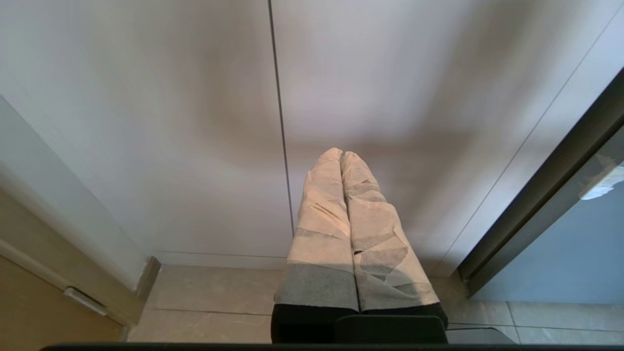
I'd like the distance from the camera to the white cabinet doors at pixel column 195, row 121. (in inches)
I'd estimate 21.8 inches.
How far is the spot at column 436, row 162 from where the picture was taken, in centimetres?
Depth: 63.2 centimetres.
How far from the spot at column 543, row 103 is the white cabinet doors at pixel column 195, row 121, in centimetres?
Approximately 59.2 centimetres.
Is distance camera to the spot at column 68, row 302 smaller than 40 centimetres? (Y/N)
N.
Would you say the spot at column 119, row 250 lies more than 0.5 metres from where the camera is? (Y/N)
Y.
